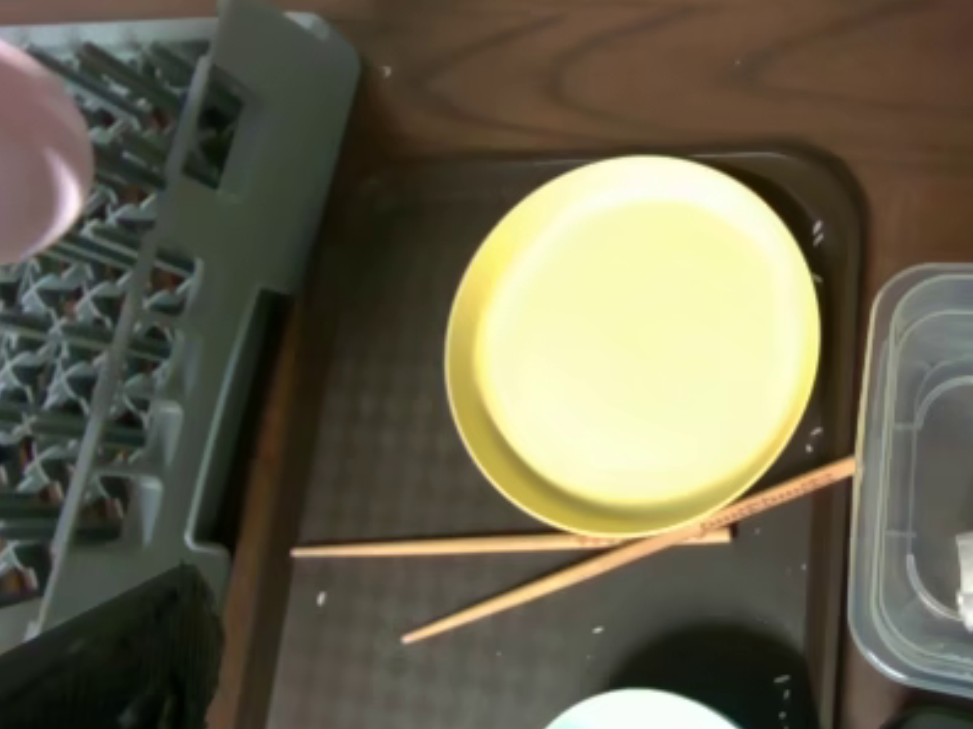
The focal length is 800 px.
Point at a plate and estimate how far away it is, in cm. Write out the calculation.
Position in the image: (635, 337)
Endpoints: (494, 484), (768, 209)
Size in the image = sqrt((768 - 494)^2 + (484 - 209)^2) = 388 px
Actual size: about 18.5 cm
Depth = focal length * actual size / size in the image = 800 * 18.5 / 388 = 38.1 cm
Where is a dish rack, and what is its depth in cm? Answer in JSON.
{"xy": [114, 440], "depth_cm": 38.2}
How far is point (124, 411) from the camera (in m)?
0.394
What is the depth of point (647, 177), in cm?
40.0
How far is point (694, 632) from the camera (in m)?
0.353
